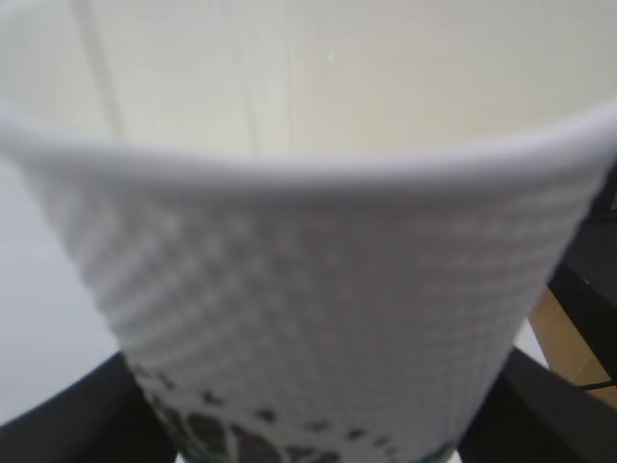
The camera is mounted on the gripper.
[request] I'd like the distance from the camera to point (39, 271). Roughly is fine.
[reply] about 35 centimeters
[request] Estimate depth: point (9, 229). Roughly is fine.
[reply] about 39 centimeters
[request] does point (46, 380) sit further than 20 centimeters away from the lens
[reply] yes
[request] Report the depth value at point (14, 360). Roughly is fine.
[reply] about 29 centimeters
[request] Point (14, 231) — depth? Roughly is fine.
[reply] about 39 centimeters
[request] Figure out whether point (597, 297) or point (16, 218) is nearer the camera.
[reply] point (597, 297)
